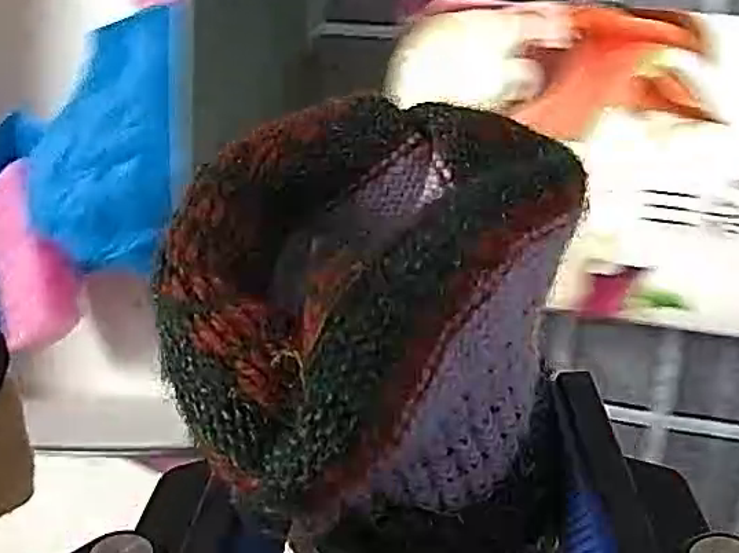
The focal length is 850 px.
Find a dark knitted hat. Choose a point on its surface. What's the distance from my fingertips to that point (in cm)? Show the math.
Where the fingertips would meet: pixel (430, 412), depth ≈ 12.9 cm
Dark knitted hat: pixel (357, 271), depth ≈ 8.5 cm
Forward = object depth − fingertip depth = 8.5 − 12.9 = -4.4 cm
Right of the fingertips ≈ -0.8 cm
Down from the fingertips ≈ -2.7 cm
Straight-line distance = √(forward² + right² + down²) = √((-4.4)² + (-0.8)² + (-2.7)²) = 5.2 cm
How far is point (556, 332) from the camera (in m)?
0.294
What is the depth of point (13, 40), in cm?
37.6
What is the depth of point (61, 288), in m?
0.308
